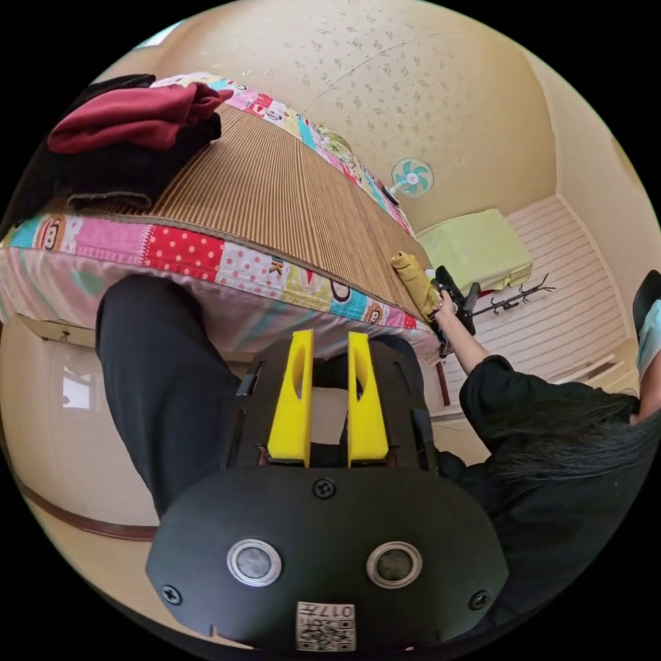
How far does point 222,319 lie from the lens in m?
0.339

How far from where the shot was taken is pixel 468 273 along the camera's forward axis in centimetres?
191.1

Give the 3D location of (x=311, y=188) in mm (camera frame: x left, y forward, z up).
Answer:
(60, 517, 444)

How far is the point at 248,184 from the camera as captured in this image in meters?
0.325

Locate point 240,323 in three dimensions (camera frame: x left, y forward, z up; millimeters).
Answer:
(182, 370, 14)

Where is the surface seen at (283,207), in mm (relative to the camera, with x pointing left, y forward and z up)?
(104, 375, 272)

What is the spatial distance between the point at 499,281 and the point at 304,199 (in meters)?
2.594

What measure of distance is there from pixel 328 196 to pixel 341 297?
0.431 m

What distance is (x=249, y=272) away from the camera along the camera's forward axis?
281mm

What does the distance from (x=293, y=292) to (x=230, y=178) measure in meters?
0.284

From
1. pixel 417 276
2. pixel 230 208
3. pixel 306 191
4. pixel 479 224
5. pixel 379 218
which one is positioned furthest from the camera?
pixel 479 224

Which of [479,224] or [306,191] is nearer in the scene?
[306,191]

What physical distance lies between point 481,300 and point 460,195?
1.367 metres

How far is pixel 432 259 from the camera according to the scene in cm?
218.7

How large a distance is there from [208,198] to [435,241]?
8.788 ft

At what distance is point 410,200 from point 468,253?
947 mm

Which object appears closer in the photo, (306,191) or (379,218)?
(306,191)

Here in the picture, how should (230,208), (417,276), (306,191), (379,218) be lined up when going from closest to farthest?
1. (230,208)
2. (306,191)
3. (417,276)
4. (379,218)

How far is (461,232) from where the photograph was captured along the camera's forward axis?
1.974 meters

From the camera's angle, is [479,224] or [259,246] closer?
[259,246]

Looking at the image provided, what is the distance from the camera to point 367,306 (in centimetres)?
49.2

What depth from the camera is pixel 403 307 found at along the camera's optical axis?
0.642 metres

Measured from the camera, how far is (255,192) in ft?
1.088
